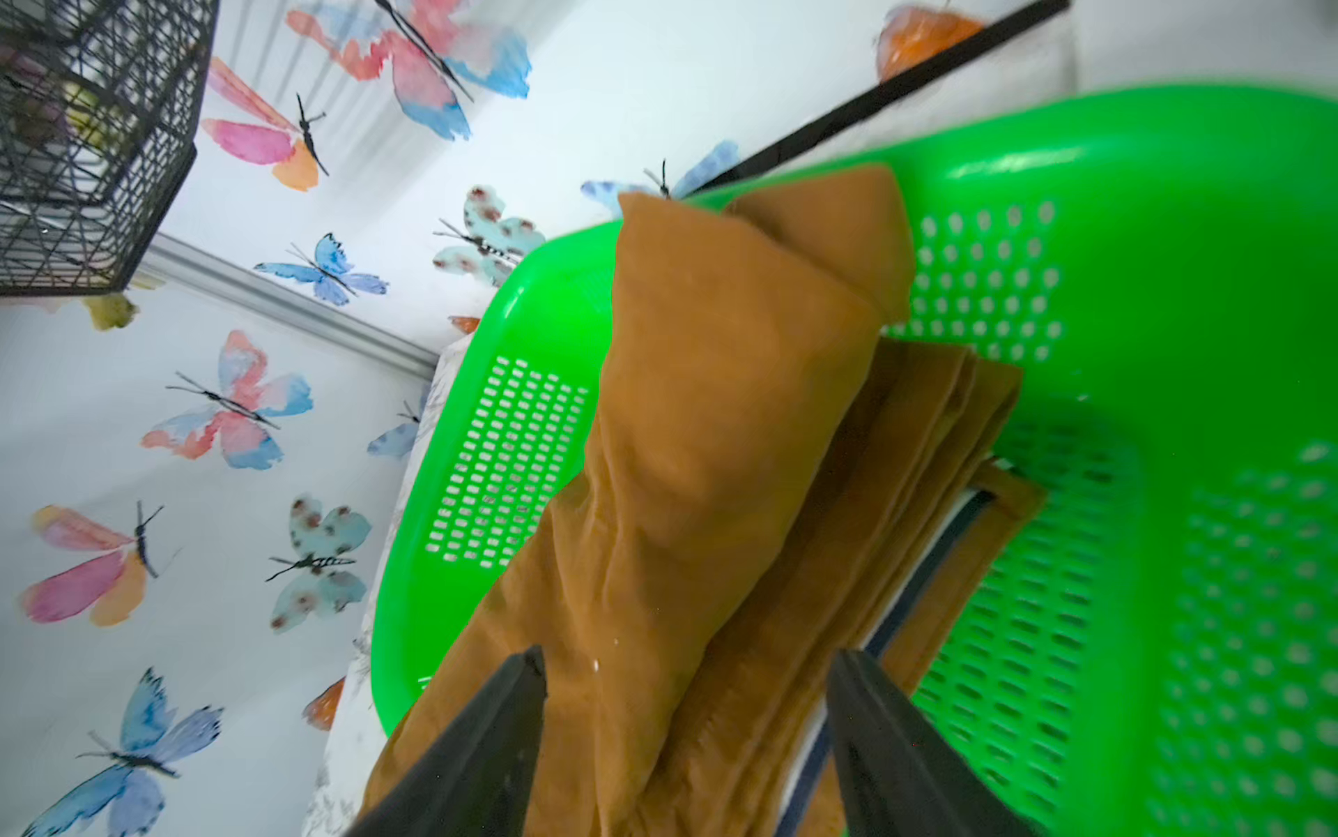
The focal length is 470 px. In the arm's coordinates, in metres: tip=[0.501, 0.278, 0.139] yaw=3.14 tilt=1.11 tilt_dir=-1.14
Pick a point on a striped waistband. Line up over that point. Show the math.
Striped waistband: pixel (941, 557)
Where the gripper would land: (891, 687)
Gap right in the image ~ 0.033 m
Gap up in the image ~ 0.034 m
Image right, in the arm's axes = (cos(yaw), sin(yaw)) = (cos(3.14), sin(3.14)) = (-1.000, 0.002)
Image up, in the arm's axes = (-sin(yaw), cos(yaw)) = (-0.002, -1.000)
Move = gap right * image right + gap up * image up = 0.033 * (-1.000, 0.002) + 0.034 * (-0.002, -1.000) = (-0.033, -0.034) m
Goal = tip + move = (0.501, 0.278) + (-0.033, -0.034) = (0.468, 0.244) m
Distance to move = sqrt((-0.033)**2 + (-0.034)**2) = 0.047 m
Lined up already (within 0.02 m)? 0.047 >= 0.02, so no
